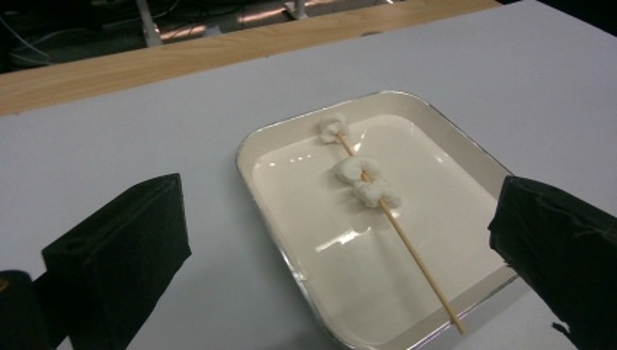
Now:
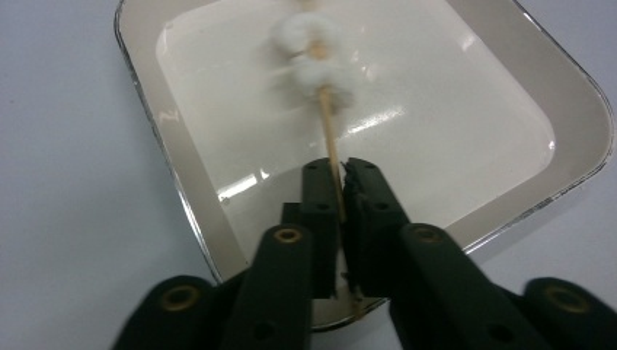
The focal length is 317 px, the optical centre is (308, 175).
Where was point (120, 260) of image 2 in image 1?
[239, 320]
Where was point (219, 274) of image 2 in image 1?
[314, 326]
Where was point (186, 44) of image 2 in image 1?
[272, 172]
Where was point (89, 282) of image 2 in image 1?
[218, 336]
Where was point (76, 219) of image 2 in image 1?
[206, 290]
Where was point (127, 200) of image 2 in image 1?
[240, 277]
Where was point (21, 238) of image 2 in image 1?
[168, 304]
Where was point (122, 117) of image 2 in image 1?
[232, 220]
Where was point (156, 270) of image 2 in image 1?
[265, 327]
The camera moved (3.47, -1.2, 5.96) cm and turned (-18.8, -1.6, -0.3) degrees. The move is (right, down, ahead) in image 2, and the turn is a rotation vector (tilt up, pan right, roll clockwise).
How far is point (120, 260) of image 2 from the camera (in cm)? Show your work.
Same point in image 1: (239, 320)
Lens distortion: small
Without the rotation = (239, 320) rotated by (18.8, 1.6, 0.3) degrees = (253, 206)
Shift in x = 253 - 120 = 133 px
Pixels from centre = 253 - 308 = -55 px
Depth = (focal length * move right - pixels from centre * move ahead) / shift = (317 * 3.47 - (-55) * 5.96) / 133 = (1099.99 - (-327.8)) / 133 = 1427.79 / 133 = 10.7 cm
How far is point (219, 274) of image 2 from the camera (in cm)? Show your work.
Same point in image 1: (314, 326)
Lens distortion: small
Without the rotation = (314, 326) rotated by (18.8, 1.6, 0.3) degrees = (322, 212)
Shift in x = 322 - 219 = 103 px
Pixels from centre = 322 - 308 = 14 px
Depth = (focal length * move right - pixels from centre * move ahead) / shift = (317 * 3.47 - 14 * 5.96) / 103 = (1099.99 - 83.44) / 103 = 1016.55 / 103 = 9.9 cm
